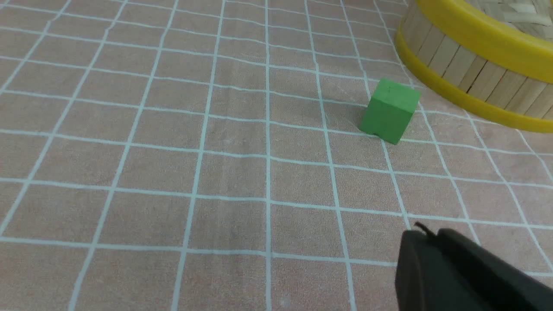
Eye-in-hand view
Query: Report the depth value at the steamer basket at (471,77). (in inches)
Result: 14.3 in.
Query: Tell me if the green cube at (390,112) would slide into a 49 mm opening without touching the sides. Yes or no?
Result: yes
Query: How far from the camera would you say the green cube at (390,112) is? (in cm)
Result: Looks like 30.7 cm.
